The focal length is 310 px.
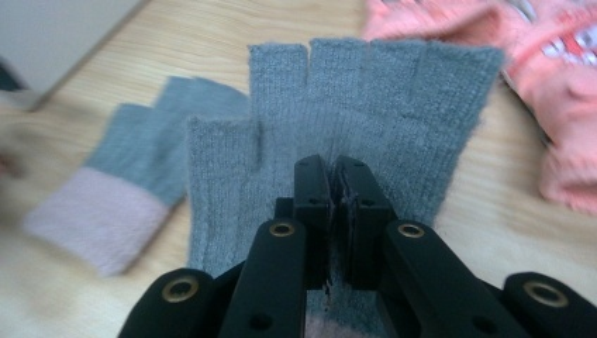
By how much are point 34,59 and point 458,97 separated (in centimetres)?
33.2

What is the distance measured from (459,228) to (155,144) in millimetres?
209

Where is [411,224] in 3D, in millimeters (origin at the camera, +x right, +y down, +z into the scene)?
(27, 13, 71)

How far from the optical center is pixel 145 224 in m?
0.192

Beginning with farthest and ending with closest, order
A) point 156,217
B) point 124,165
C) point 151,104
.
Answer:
point 151,104 → point 124,165 → point 156,217

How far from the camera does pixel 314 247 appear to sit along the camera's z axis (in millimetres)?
77

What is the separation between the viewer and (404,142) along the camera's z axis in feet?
0.355

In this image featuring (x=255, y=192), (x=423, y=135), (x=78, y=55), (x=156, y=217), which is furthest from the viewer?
(x=78, y=55)

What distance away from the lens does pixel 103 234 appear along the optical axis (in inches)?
7.38

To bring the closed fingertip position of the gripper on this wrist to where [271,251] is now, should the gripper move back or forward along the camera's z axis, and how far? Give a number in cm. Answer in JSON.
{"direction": "back", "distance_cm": 4.9}

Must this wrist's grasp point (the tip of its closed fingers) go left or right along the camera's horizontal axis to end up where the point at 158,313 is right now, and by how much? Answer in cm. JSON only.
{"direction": "left", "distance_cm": 3.2}

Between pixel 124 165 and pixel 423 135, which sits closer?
pixel 423 135

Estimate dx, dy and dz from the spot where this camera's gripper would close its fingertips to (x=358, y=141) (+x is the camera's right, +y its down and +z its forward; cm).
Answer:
(1.4, -1.7, 0.5)

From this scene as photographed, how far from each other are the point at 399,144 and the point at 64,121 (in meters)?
0.285

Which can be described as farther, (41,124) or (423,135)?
(41,124)

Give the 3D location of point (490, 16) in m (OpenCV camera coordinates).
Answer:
(0.127, -0.101, 0.201)

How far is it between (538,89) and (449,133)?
0.139m

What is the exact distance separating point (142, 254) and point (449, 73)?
195mm

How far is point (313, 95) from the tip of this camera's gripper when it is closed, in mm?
36

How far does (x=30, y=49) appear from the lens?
0.846 feet

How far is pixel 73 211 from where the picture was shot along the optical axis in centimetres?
19.8

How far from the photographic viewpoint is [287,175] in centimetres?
13.3

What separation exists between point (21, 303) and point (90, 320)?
0.165ft

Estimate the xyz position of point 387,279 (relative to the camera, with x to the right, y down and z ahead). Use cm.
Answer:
(2.1, 2.6, 7.2)

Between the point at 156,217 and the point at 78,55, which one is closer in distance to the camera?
the point at 156,217

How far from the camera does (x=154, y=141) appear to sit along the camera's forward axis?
0.732 feet

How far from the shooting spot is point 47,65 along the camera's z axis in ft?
0.891
